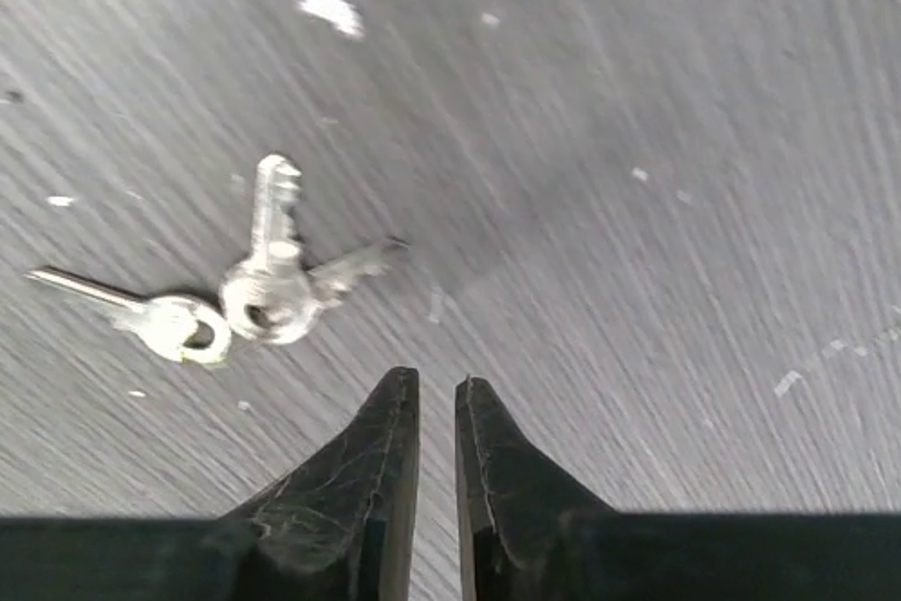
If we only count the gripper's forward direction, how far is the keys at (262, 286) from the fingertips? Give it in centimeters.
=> around 2.3 centimeters
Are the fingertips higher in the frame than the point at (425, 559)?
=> yes
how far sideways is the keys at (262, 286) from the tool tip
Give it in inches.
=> 1.4 inches to the left
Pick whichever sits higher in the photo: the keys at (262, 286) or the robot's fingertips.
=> the keys at (262, 286)
